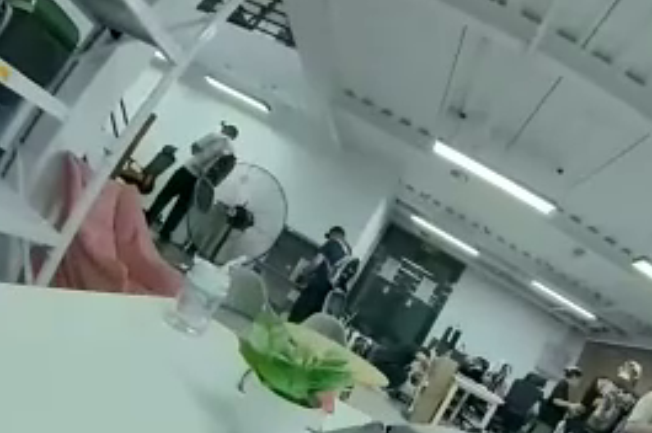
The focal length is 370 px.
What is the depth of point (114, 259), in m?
1.398
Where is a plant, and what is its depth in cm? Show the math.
Position in the image: (303, 370)
Edge pixels: (242, 337), (343, 388)
Span in pixels = √((343 − 242)² + (388 − 337)²) = 113 px
Actual span ≈ 15.5 cm
Depth = focal length × actual span / span in pixels = 370 × 15.5 / 113 = 50.8 cm
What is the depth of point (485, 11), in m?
1.896
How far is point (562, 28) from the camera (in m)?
1.845
